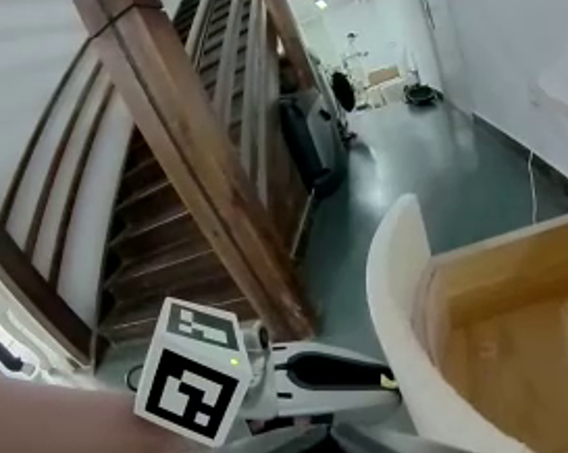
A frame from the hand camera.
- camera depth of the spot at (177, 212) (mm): 1774
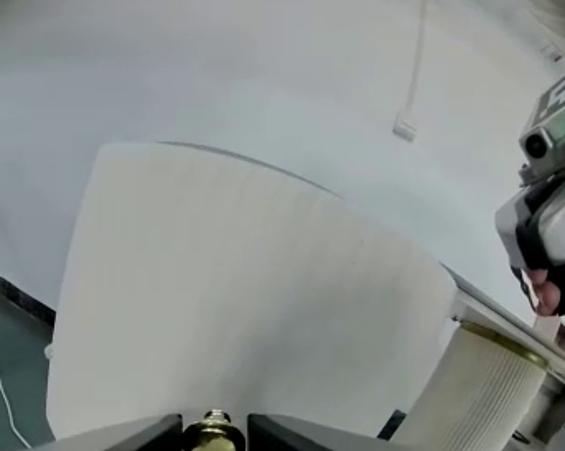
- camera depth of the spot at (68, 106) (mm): 926
